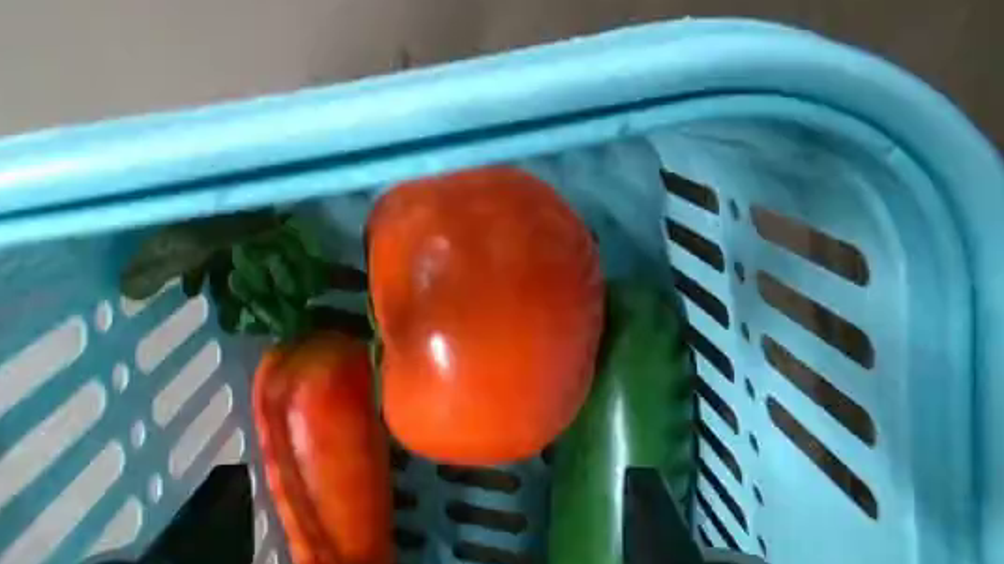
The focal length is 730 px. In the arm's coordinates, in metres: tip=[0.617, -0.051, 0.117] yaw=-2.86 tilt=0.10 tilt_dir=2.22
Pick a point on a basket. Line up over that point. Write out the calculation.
Basket: at (441, 107)
Spot straight below the gripper: (445, 401)
Offset right in the picture ≈ 0.003 m
Offset up in the picture ≈ 0.081 m
Picture right, in the arm's axes = (cos(yaw), sin(yaw)) = (cos(-2.86), sin(-2.86)) = (-0.961, -0.278)
Picture up, in the arm's axes = (-sin(yaw), cos(yaw)) = (0.278, -0.961)
Move = offset right × picture right + offset up × picture up = 0.003 × (-0.961, -0.278) + 0.081 × (0.278, -0.961) = (0.020, -0.079) m
Target = tip + move = (0.617, -0.051) + (0.020, -0.079) = (0.637, -0.130) m
Length of the move = √(0.020² + (-0.079)²) = 0.081 m
Already lined up (within 0.02 m)? 0.081 ≥ 0.02, so no
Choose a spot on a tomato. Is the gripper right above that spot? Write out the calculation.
Tomato: at (484, 319)
Spot straight below the gripper: (445, 401)
Offset right in the picture ≈ 0.011 m
Offset up in the picture ≈ 0.023 m
Picture right, in the arm's axes = (cos(yaw), sin(yaw)) = (cos(-2.86), sin(-2.86)) = (-0.961, -0.278)
Picture up, in the arm's axes = (-sin(yaw), cos(yaw)) = (0.278, -0.961)
Move = offset right × picture right + offset up × picture up = 0.011 × (-0.961, -0.278) + 0.023 × (0.278, -0.961) = (-0.004, -0.025) m
Target = tip + move = (0.617, -0.051) + (-0.004, -0.025) = (0.613, -0.076) m
Length of the move = √((-0.004)² + (-0.025)²) = 0.025 m
Lined up (within 0.02 m)? 0.025 ≥ 0.02, so no
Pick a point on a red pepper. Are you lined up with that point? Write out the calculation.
Red pepper: at (324, 458)
Spot straight below the gripper: (445, 401)
Offset right in the picture ≈ -0.039 m
Offset up in the picture ≈ -0.034 m
Picture right, in the arm's axes = (cos(yaw), sin(yaw)) = (cos(-2.86), sin(-2.86)) = (-0.961, -0.278)
Picture up, in the arm's axes = (-sin(yaw), cos(yaw)) = (0.278, -0.961)
Move = offset right × picture right + offset up × picture up = -0.039 × (-0.961, -0.278) + (-0.034) × (0.278, -0.961) = (0.028, 0.044) m
Target = tip + move = (0.617, -0.051) + (0.028, 0.044) = (0.645, -0.007) m
Length of the move = √(0.028² + 0.044²) = 0.052 m
Lined up (within 0.02 m)? 0.052 ≥ 0.02, so no
